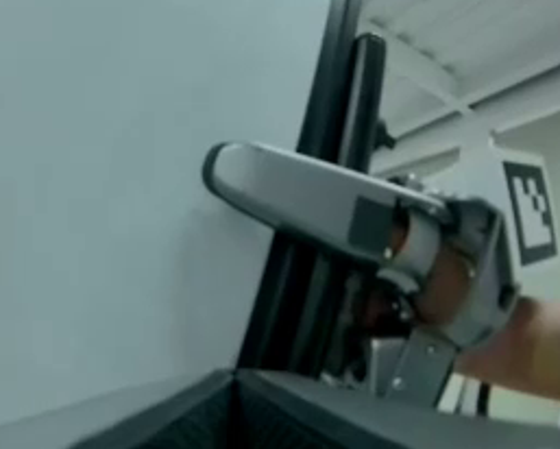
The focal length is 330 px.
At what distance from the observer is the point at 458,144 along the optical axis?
243.9 centimetres

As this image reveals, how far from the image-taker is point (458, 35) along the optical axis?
1.90 meters

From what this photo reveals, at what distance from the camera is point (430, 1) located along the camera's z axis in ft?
5.55

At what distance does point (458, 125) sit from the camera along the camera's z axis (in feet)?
8.06

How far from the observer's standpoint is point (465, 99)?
2.23m

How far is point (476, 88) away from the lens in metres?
2.14

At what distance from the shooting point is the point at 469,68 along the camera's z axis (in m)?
2.15

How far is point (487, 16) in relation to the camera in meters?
1.67

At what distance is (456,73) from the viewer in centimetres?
222.6
